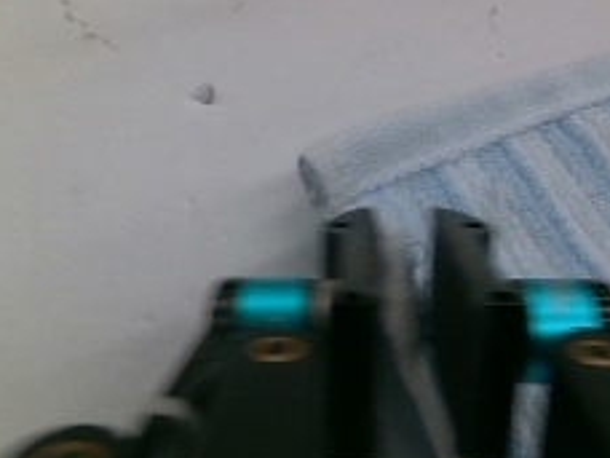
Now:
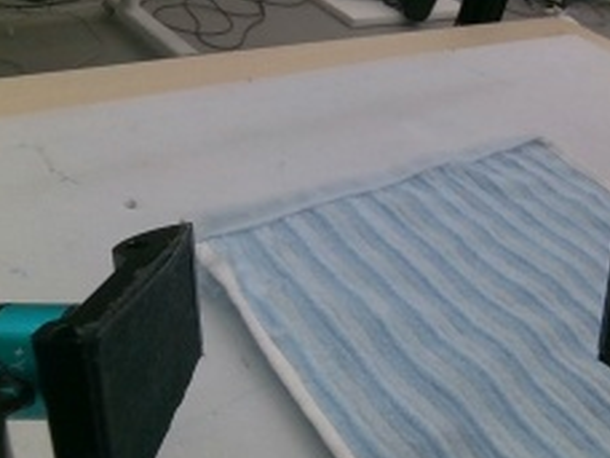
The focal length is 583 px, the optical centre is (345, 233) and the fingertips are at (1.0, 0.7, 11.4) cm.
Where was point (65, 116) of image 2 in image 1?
out of view
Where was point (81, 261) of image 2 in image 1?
[97, 228]
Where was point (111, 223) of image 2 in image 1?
[164, 139]
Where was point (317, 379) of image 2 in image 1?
out of view
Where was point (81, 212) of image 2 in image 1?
[111, 113]
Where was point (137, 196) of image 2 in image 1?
[220, 79]
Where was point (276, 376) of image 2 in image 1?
out of view
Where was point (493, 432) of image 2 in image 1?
out of view
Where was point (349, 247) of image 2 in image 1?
out of view
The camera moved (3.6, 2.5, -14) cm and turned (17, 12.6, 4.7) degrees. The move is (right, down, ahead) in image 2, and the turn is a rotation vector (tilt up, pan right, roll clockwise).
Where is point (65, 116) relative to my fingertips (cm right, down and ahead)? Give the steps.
In image 1: out of view, so can't triangulate
Depth ≈ 31.1 cm
Right of the camera = (x - centre x) × depth / focal length = (65 - 345) × 31.1 / 583 = -14.9 cm
Down from the camera = (y - centre y) × depth / focal length = (116 - 233) × 31.1 / 583 = -6.2 cm
From the fingertips = (right, down, depth) - fingertips = (-14.9, -6.2, 31.1) - (1.0, 0.7, 11.4) = (-15.9, -6.9, 19.7) cm
Between the fingers? no
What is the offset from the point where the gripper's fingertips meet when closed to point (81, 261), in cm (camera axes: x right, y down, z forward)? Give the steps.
In image 1: (97, 228)
Lens distortion: small
Without the rotation = (97, 228) rotated by (-17, -12.6, -4.7) degrees = (-84, 449)
Parallax in y = 449 - 261 = 188 px
Pixels from centre = 449 - 233 = 216 px
Depth = (focal length × move down - pixels from centre × move ahead) / parallax = (583 × 2.5 - 216 × (-14)) / 188 = (1457.5 - (-3024)) / 188 = 4481.5 / 188 = 23.8 cm
Right of the camera = (x - centre x) × depth / focal length = (81 - 345) × 23.8 / 583 = -10.8 cm
Down from the camera = (y - centre y) × depth / focal length = (261 - 233) × 23.8 / 583 = 1.1 cm
From the fingertips = (right, down, depth) - fingertips = (-10.8, 1.1, 23.8) - (1.0, 0.7, 11.4) = (-11.8, 0.4, 12.4) cm
Between the fingers? no
